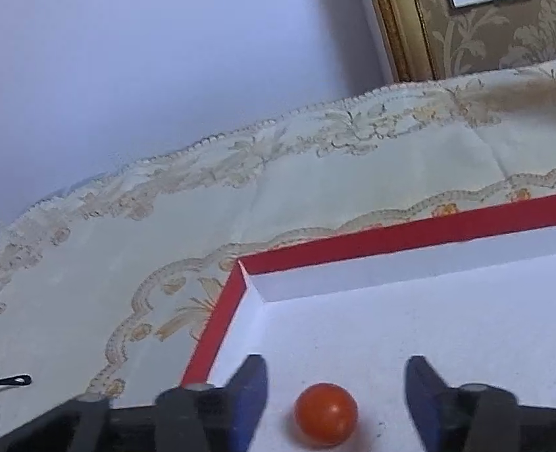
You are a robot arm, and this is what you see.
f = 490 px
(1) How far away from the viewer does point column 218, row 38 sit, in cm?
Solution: 87.7 centimeters or so.
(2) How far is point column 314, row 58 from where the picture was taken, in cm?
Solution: It's 90.2 centimeters away.
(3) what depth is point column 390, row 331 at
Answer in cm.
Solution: That's 24.3 centimeters.
